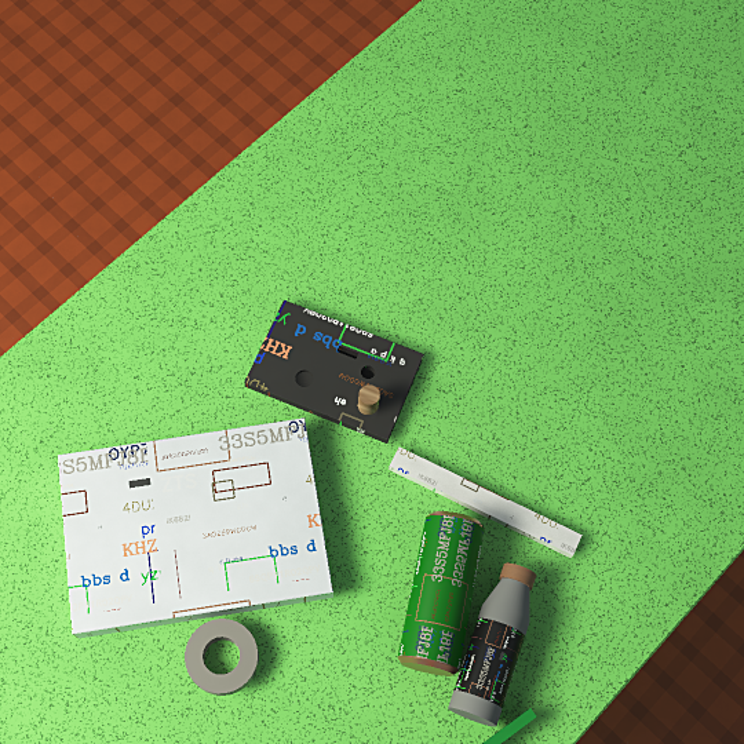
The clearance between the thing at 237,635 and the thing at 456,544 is 12.0 centimeters.
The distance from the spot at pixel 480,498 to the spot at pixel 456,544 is 7.3 centimeters.
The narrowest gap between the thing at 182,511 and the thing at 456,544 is 6.6 centimeters.
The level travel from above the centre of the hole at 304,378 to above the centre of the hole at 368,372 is 6.1 centimeters.
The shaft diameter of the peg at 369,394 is 1.9 centimeters.
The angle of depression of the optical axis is 69°.
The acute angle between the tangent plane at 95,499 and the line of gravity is 90°.
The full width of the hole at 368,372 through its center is 1.4 centimeters.
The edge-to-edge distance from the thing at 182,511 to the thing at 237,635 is 0.6 centimeters.
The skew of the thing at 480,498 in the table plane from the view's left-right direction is 26°.
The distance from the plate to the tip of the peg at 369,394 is 2.9 centimeters.
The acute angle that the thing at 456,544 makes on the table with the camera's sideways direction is 78°.
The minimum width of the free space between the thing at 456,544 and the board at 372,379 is 8.3 centimeters.
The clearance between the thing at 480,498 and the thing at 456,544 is 1.8 centimeters.
